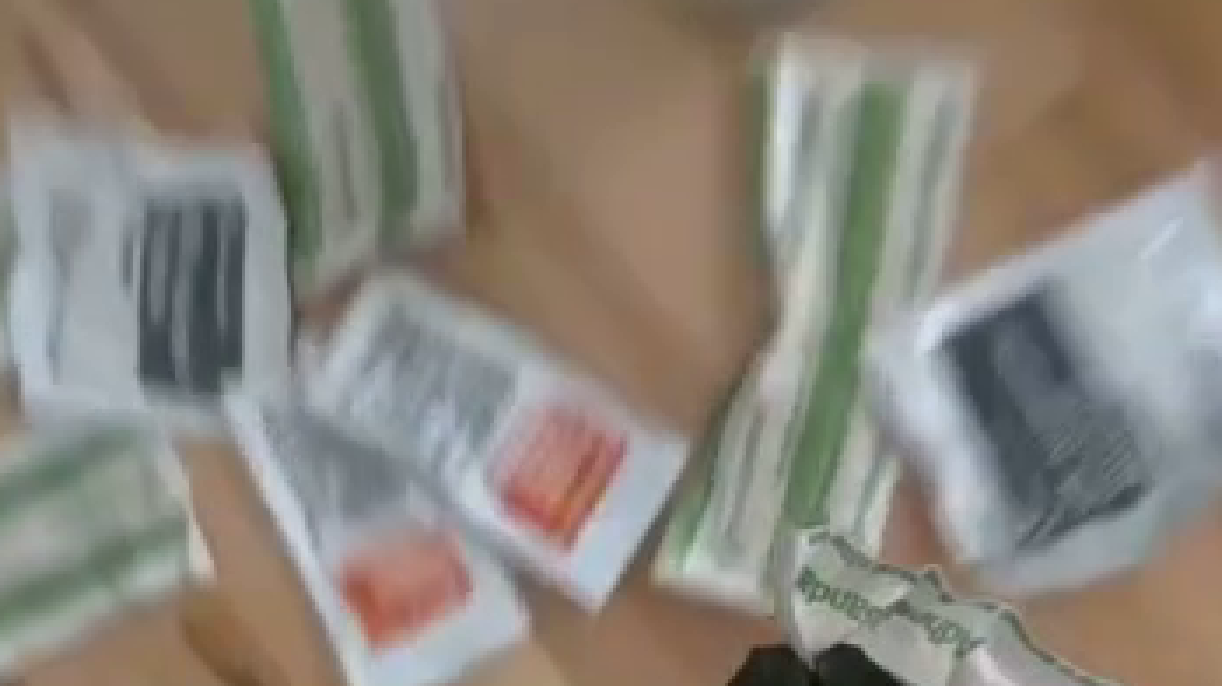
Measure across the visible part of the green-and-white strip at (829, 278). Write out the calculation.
Actual size ≈ 9.0 cm
Edge pixels: (756, 611), (881, 50)
Apparent size = √((881 - 756)² + (611 - 50)²) = 575 px
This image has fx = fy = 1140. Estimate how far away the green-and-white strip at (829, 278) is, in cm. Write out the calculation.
Depth = focal length × actual size / apparent size = 1140 × 9.0 / 575 = 17.8 cm
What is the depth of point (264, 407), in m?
0.20
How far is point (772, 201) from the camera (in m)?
0.18
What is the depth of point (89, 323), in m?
0.21
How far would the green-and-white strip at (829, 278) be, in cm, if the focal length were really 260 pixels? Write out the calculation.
Depth = focal length × actual size / apparent size = 260 × 9.0 / 575 = 4.1 cm
